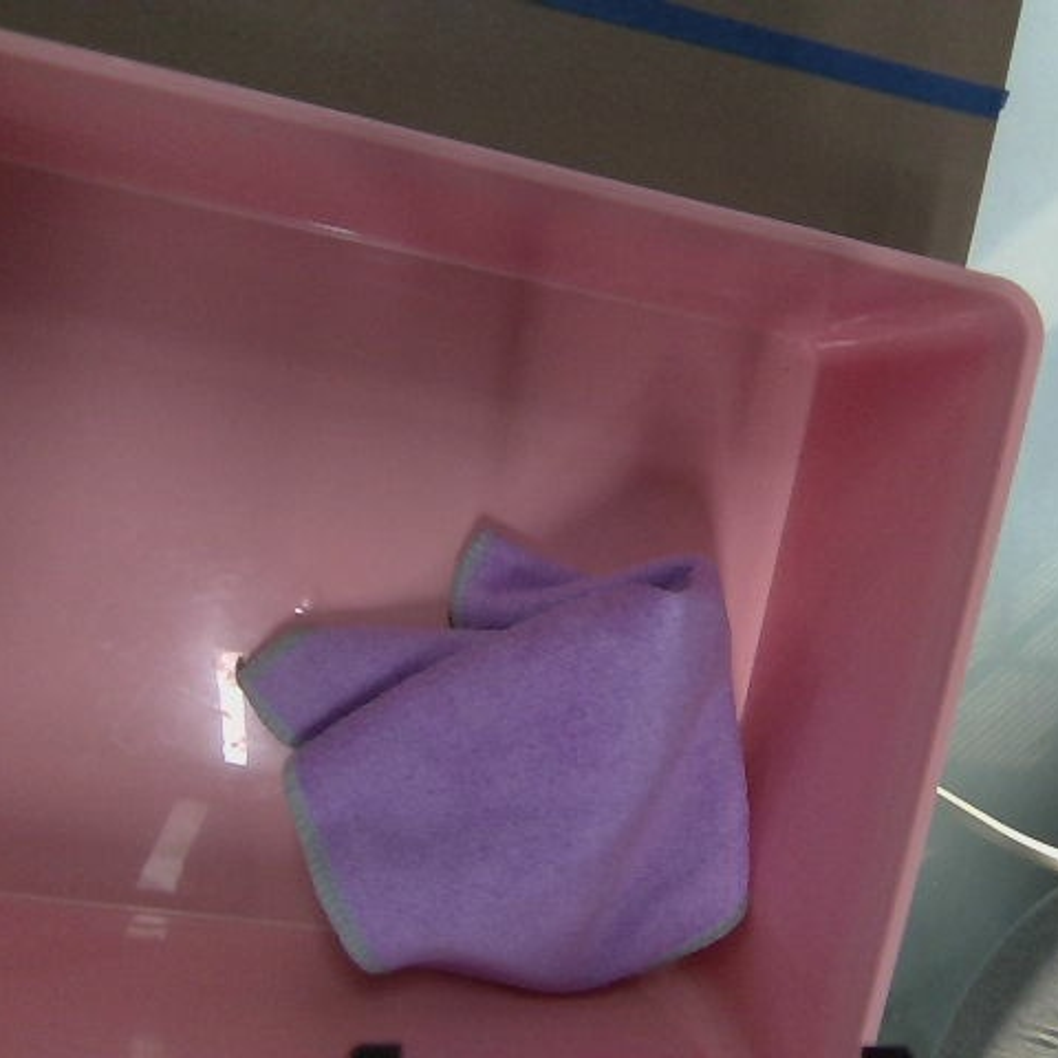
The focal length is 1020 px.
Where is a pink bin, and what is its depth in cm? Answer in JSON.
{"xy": [201, 358], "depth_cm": 30.6}
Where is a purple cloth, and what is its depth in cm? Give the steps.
Location: (521, 794)
Endpoints: (305, 846), (729, 691)
Apparent span = sqrt((729 - 305)^2 + (846 - 691)^2) = 451 px
True span ≈ 13.5 cm
Distance = focal length * true span / apparent span = 1020 * 13.5 / 451 = 30.5 cm
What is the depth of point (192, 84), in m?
0.21
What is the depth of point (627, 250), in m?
0.27
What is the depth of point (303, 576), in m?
0.32
